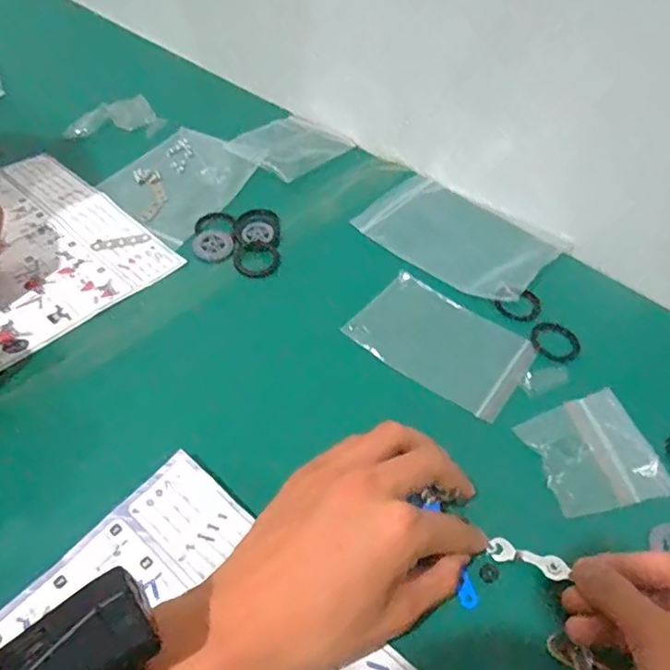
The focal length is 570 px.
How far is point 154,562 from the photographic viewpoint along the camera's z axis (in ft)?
1.037

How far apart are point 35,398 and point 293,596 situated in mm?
243

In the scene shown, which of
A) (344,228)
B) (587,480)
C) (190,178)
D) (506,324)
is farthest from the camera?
(190,178)

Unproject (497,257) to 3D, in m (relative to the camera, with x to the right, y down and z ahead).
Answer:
(0.140, -0.066, 0.493)

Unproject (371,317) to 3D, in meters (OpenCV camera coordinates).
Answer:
(0.028, -0.013, 0.445)

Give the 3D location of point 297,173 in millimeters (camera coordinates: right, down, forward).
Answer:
(-37, -159, 562)

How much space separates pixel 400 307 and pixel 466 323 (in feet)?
0.179

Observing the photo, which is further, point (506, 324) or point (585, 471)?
point (506, 324)

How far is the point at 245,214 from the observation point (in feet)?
1.764

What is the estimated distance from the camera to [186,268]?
18.77 inches

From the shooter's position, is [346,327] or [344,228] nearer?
[346,327]

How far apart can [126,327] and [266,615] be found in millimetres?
259

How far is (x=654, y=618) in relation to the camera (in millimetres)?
265

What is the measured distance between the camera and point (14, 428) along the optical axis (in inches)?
15.04

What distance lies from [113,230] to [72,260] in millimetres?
49

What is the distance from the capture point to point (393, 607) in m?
0.274

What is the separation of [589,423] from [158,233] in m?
0.381

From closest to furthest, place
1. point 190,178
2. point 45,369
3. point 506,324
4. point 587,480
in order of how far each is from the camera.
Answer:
point 587,480 → point 45,369 → point 506,324 → point 190,178

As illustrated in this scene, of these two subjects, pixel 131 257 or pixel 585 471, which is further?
pixel 131 257

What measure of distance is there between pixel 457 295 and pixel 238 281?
7.14 inches

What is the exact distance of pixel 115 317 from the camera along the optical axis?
0.440 m

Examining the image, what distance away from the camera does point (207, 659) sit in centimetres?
24.3

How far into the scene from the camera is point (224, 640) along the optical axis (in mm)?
247
